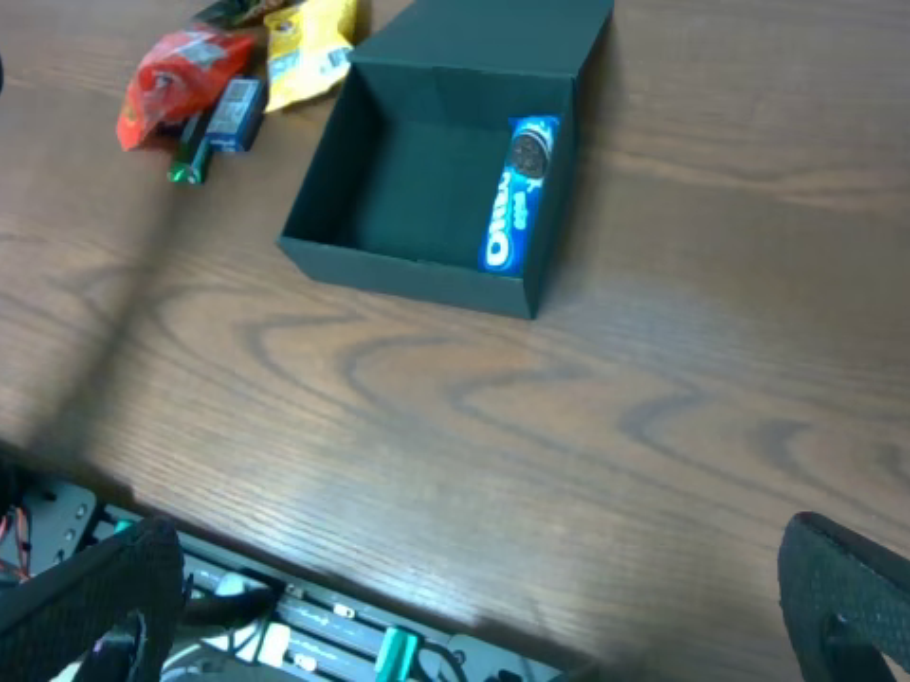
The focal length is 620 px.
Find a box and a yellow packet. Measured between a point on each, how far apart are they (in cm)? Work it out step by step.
Box: at (471, 65), depth ≈ 50.2 cm
Yellow packet: at (294, 59), depth ≈ 59.8 cm
Gap across the image ≈ 17.9 cm
Depth gap = 59.8 − 50.2 = 9.6 cm
Total distance = √(gap across the image² + depth gap²) = √(17.9² + 9.6²) = 20.3 cm
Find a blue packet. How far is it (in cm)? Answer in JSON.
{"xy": [526, 163], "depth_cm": 49.9}
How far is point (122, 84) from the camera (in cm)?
68.5
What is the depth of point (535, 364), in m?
0.487
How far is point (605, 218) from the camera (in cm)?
52.0
